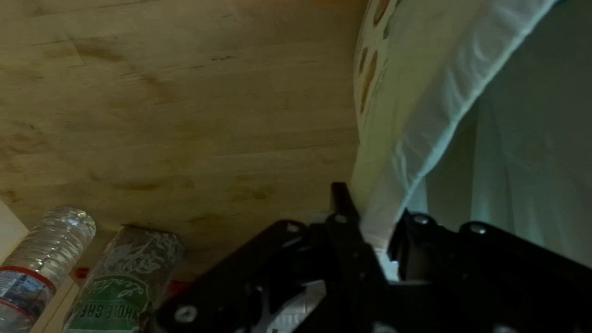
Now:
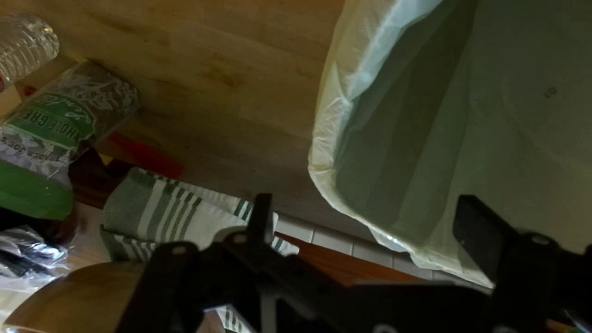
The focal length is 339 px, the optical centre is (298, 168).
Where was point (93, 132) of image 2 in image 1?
[149, 300]
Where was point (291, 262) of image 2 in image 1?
on the gripper
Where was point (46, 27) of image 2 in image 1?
[79, 213]
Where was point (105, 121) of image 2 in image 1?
[156, 282]
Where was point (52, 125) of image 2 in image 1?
[109, 312]
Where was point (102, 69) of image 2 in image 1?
[139, 230]
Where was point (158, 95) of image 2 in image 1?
[198, 233]
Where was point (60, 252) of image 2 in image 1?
out of view
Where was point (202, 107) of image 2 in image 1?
[243, 228]
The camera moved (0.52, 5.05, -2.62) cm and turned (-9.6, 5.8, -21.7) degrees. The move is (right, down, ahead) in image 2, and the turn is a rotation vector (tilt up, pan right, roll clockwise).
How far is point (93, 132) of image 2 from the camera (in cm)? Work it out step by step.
Match in image 1: (149, 300)
Lens distortion: small
With the camera's turn undone = (149, 300) rotated by (9.6, -5.8, 21.7) degrees = (84, 174)
Shift in y = 174 - 132 = 42 px
Pixels from centre = 174 - 168 = 6 px
Depth = (focal length × move down - pixels from centre × move ahead) / shift = (339 × 5.05 - 6 × (-2.62)) / 42 = (1711.95 - (-15.72)) / 42 = 1727.67 / 42 = 41.1 cm
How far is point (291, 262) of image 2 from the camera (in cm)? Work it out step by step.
Match in image 1: it moves with the camera, so can't triangulate
Estimated depth ≈ 9.5 cm
